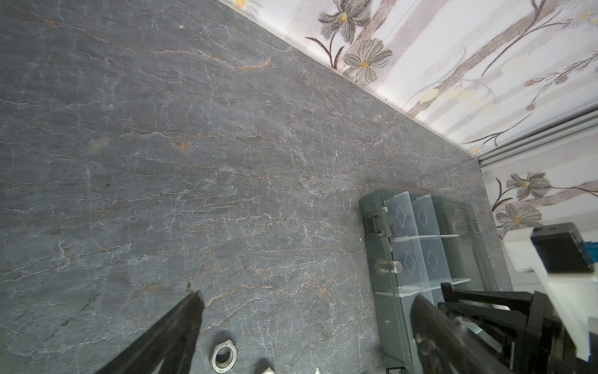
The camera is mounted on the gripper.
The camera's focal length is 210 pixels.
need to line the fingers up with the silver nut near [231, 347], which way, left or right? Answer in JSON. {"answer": "left"}
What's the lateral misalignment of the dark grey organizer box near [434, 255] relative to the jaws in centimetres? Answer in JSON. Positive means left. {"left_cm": -22.9}
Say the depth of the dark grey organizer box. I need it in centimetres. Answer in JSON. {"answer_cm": 36.5}
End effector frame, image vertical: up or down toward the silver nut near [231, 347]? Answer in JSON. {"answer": "down"}
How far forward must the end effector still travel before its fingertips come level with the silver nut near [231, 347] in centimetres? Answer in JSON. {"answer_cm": 5.5}
